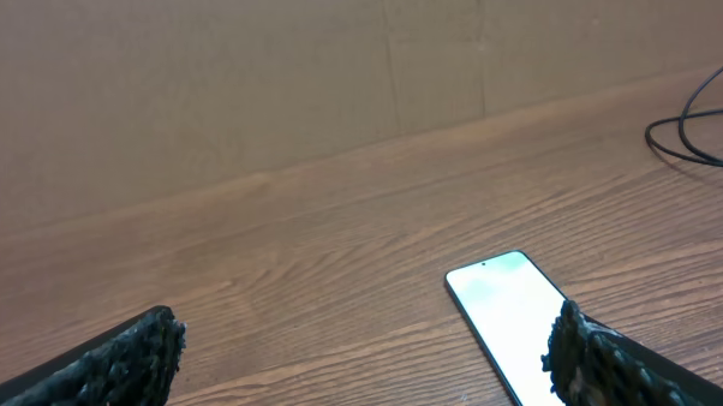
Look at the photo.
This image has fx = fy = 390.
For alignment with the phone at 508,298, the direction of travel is right.
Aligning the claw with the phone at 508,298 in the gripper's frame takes 0.106 m to the right and 0.135 m down.
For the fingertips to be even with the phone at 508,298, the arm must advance 0.164 m.
